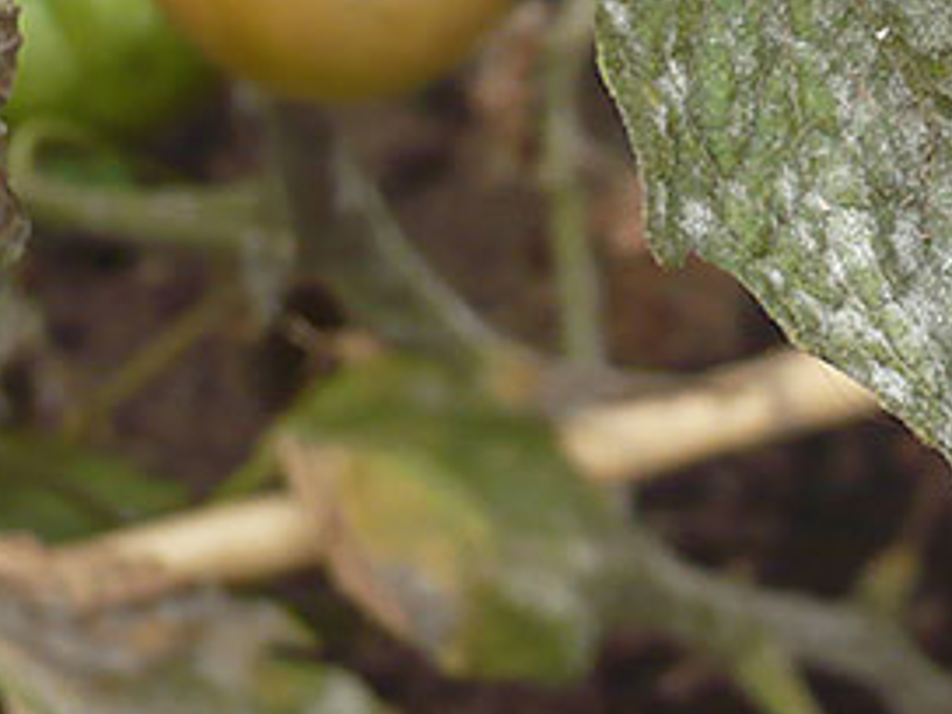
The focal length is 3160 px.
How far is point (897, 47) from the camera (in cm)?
30.8
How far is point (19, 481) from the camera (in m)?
0.504
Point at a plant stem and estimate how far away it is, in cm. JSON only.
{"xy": [572, 176], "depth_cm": 56.3}
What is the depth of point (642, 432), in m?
0.497
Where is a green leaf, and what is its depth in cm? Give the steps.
Location: (453, 519)
Endpoints: (309, 393), (596, 649)
Size in the image = sqrt((596 - 309)^2 + (649 - 393)^2) = 385 px
True size ≈ 5.7 cm
Depth = focal length * true size / size in the image = 3160 * 5.7 / 385 = 46.8 cm
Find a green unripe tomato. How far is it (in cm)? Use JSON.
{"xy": [99, 26], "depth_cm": 44.1}
